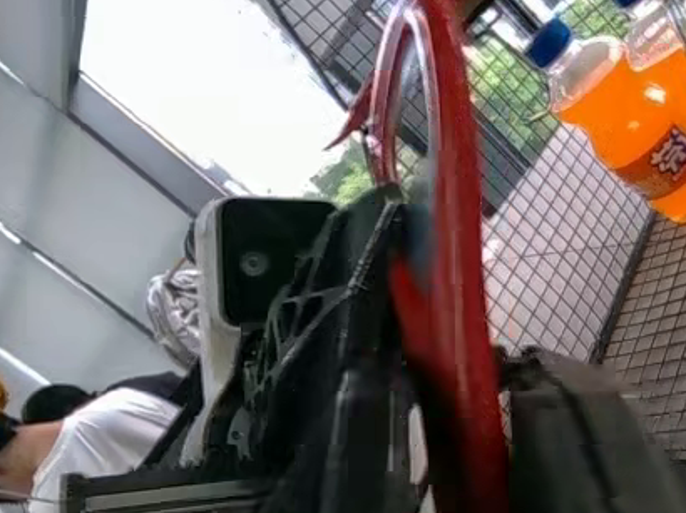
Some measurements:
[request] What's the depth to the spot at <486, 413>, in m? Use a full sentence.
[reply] The depth of the spot at <486, 413> is 0.074 m.
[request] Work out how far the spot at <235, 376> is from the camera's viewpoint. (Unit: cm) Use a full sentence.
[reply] The distance between the lens and the spot at <235, 376> is 18.9 cm.
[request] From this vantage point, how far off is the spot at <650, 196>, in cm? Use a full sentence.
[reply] The estimated depth of the spot at <650, 196> from the camera is 39.8 cm.
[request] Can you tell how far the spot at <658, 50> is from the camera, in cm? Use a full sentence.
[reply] From the lens, the spot at <658, 50> is about 33.7 cm away.
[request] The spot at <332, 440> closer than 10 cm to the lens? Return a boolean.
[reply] true
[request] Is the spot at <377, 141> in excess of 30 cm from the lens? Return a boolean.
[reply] false
